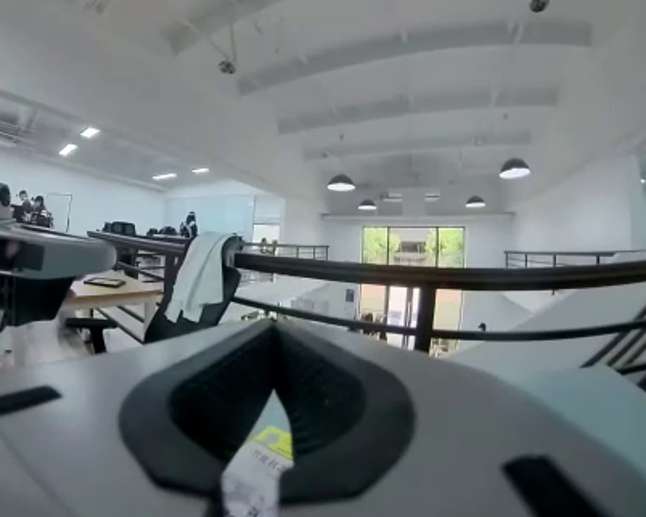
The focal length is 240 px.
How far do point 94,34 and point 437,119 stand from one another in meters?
5.74

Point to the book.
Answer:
(253,477)

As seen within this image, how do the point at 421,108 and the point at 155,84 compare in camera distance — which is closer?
the point at 155,84

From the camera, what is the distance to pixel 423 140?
4.93 meters

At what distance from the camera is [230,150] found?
12.212ft

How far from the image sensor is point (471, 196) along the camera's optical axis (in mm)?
5979

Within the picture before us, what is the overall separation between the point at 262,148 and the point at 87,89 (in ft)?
11.03

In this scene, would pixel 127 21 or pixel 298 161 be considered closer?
pixel 127 21

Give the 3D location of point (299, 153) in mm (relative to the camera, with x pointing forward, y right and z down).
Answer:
(5744, -550, -2656)

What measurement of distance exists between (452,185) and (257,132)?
516.6 centimetres

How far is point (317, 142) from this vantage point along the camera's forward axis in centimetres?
527.6

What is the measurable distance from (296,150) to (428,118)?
3.14 metres

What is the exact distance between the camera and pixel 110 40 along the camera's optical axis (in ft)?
4.70

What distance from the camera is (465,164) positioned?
5.58 m

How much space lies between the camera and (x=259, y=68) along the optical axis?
2987mm

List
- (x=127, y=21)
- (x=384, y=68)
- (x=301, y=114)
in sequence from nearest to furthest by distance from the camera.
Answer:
(x=127, y=21), (x=384, y=68), (x=301, y=114)

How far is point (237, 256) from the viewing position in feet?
3.63

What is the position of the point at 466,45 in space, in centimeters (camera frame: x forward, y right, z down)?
(227.4, 206.1, -263.8)
